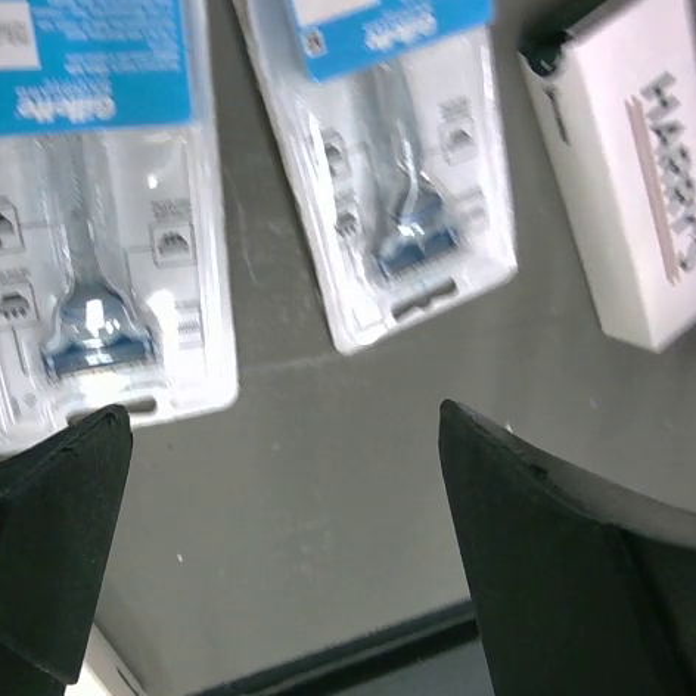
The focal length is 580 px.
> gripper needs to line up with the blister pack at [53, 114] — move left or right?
Left.
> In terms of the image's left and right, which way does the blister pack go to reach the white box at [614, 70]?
Right.
